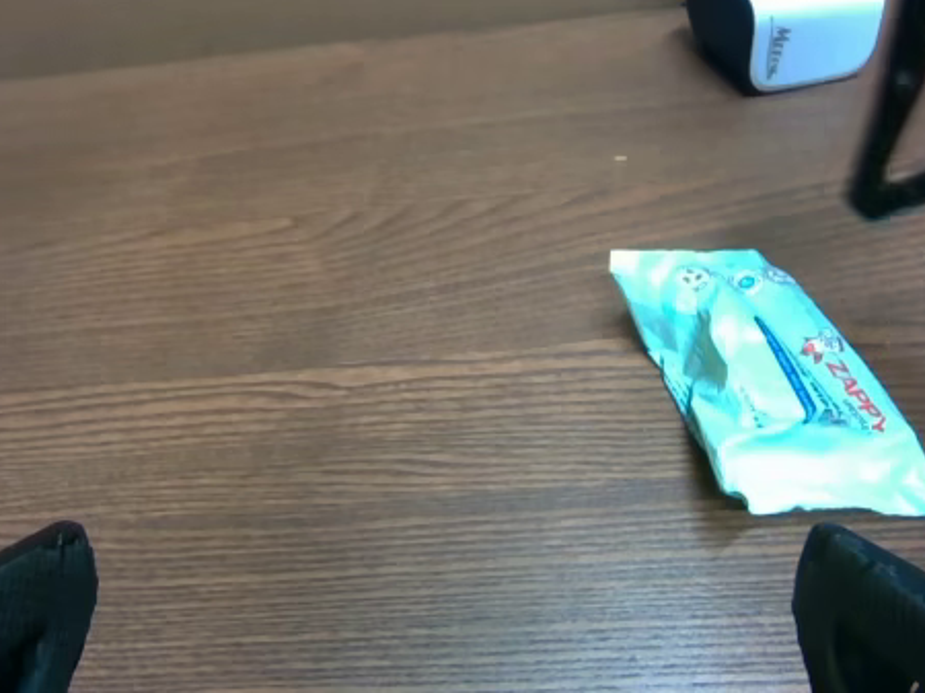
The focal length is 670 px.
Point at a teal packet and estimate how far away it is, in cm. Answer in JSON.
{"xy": [802, 432], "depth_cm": 23.3}
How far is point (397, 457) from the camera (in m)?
0.271
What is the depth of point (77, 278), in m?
0.375
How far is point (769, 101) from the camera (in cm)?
43.8
